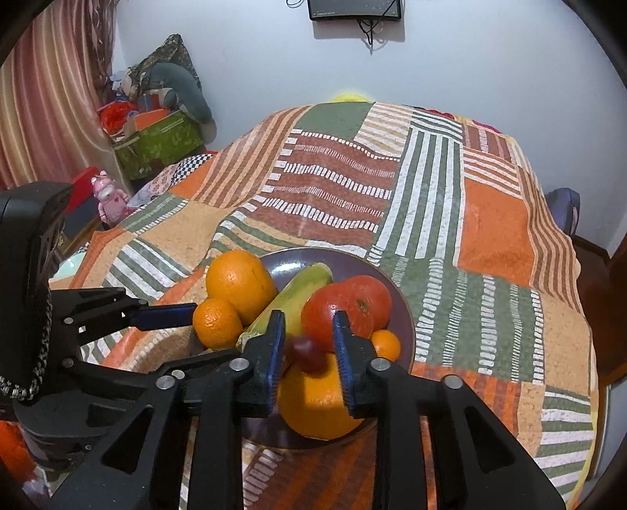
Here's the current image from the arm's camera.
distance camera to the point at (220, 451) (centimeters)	4.2
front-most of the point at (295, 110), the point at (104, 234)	point at (104, 234)
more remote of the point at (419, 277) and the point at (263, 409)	point at (419, 277)
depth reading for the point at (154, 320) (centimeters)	14.5
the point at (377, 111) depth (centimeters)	39.9
